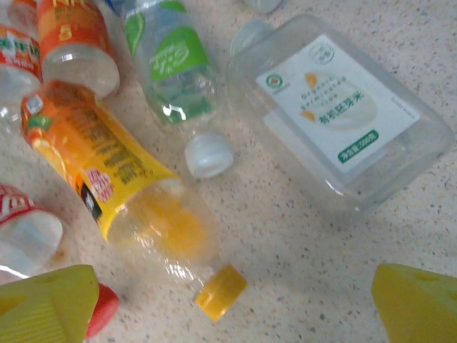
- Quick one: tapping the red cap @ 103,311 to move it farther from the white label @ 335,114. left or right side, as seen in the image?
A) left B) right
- B) right
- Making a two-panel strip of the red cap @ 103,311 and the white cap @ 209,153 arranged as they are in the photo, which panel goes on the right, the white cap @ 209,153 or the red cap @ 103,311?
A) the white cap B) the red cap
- A) the white cap
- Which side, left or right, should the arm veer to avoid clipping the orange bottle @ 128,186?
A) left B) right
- B) right
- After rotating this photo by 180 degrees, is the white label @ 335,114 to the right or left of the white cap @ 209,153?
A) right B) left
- B) left
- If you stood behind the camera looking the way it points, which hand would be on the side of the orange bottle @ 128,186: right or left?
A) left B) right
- A) left
